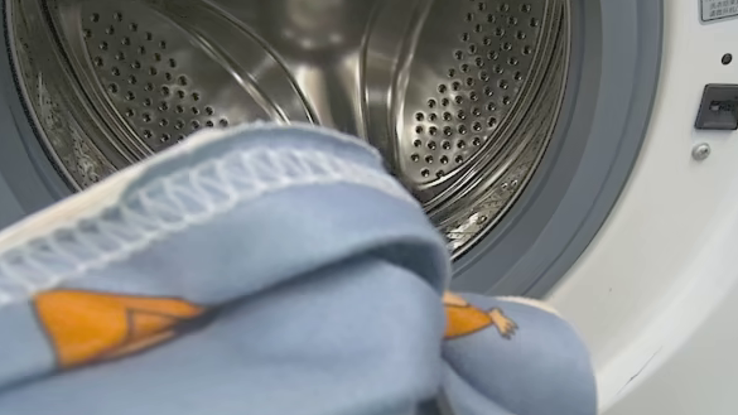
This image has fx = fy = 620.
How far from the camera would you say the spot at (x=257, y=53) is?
approx. 58.9 cm
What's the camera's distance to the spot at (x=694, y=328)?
approx. 32.9 cm
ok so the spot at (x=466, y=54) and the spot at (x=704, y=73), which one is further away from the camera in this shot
the spot at (x=466, y=54)
